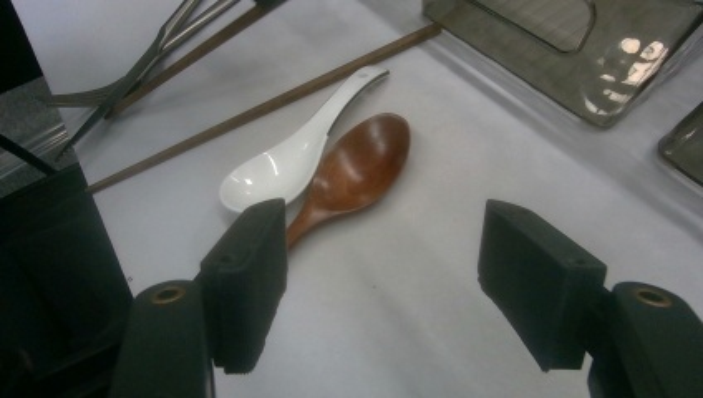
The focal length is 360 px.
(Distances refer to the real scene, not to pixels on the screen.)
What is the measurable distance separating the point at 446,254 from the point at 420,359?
0.050 metres

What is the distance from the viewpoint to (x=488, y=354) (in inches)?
6.09

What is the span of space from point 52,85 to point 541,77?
34.1cm

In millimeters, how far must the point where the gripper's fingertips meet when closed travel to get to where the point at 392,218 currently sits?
78

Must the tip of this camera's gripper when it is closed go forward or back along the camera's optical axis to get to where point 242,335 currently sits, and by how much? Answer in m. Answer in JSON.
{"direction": "back", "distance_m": 0.043}

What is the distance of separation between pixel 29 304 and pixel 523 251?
28.4cm

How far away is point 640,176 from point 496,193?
0.074 metres

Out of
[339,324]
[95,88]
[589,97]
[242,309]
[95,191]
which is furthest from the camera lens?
[95,88]

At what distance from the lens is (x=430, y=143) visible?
0.209m

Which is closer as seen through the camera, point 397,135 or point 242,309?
point 242,309

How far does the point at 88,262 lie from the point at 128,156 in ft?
0.285

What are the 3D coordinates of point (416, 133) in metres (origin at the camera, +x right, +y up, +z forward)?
(0.039, 0.039, 0.213)

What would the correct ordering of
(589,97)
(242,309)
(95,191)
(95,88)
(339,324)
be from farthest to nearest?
(95,88), (95,191), (589,97), (339,324), (242,309)

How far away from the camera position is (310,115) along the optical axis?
0.750 ft

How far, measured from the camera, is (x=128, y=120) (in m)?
0.245

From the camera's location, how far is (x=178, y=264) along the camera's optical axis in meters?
0.191

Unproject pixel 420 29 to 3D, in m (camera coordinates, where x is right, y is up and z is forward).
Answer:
(0.049, 0.120, 0.253)

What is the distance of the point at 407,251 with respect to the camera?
180 mm

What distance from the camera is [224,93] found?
0.246m

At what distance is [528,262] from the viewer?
79mm

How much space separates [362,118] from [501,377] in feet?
0.507

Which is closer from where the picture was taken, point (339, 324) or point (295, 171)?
point (339, 324)

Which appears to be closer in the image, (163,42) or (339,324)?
(339,324)

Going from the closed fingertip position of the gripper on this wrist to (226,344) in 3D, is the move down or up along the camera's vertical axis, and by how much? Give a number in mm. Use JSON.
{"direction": "down", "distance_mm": 21}

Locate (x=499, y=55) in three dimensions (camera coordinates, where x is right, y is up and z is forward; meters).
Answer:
(0.092, 0.089, 0.222)

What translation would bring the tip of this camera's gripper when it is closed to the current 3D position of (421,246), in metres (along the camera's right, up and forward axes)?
(0.027, -0.017, 0.068)

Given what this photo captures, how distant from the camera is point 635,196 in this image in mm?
180
